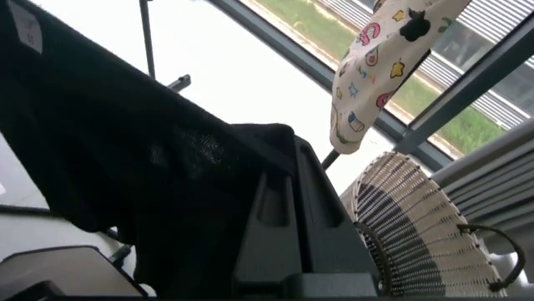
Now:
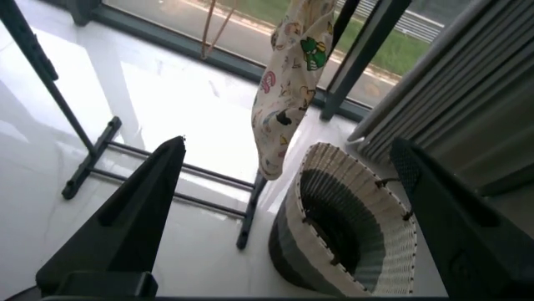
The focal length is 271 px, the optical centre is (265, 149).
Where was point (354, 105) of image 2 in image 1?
[434, 150]
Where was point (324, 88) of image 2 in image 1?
[406, 122]
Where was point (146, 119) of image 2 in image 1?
[214, 88]
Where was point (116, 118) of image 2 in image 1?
[187, 76]
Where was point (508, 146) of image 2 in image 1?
out of view
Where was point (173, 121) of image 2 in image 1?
[239, 99]
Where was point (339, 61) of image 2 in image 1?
[435, 95]
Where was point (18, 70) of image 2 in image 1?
[127, 14]
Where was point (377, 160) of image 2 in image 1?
hidden
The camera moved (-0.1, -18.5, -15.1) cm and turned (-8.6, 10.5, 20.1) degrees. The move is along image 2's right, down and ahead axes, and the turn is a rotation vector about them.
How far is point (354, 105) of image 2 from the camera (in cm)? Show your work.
Same point in image 1: (434, 150)
Lens distortion: small
Without the rotation = (434, 150) rotated by (8.6, -10.5, -20.1) degrees = (360, 65)
Disparity in y = 65 - 105 = -40 px
Pixels from centre = 65 - 149 = -84 px
Depth = (focal length * move down - pixels from centre * move ahead) / disparity = (271 * (-18.5) - (-84) * (-15.1)) / (-40) = (-5013.5 - 1268.4) / (-40) = -6281.9 / (-40) = 157.0 cm
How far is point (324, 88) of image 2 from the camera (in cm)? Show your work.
Same point in image 1: (406, 122)
Lens distortion: small
Without the rotation = (406, 122) rotated by (8.6, -10.5, -20.1) degrees = (329, 47)
Disparity in y = 47 - 88 = -41 px
Pixels from centre = 47 - 149 = -102 px
Depth = (focal length * move down - pixels from centre * move ahead) / disparity = (271 * (-18.5) - (-102) * (-15.1)) / (-41) = (-5013.5 - 1540.2) / (-41) = -6553.7 / (-41) = 159.8 cm
